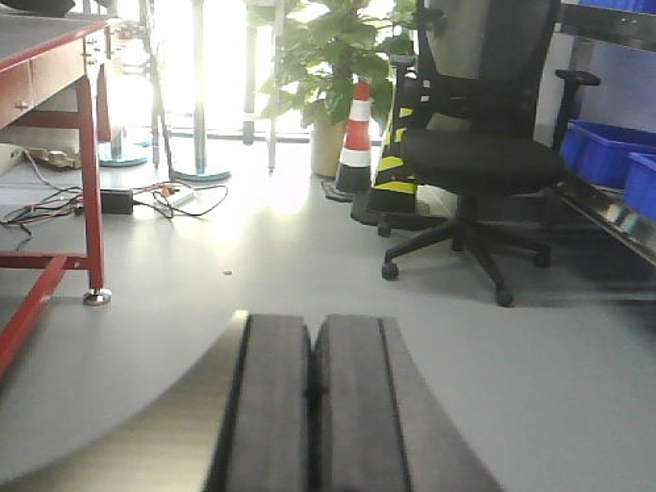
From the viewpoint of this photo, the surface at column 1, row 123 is 107 centimetres away.
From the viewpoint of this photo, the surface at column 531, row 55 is 228 centimetres away.
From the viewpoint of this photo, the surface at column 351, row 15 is 278 centimetres away.
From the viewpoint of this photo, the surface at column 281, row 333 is 11 centimetres away.
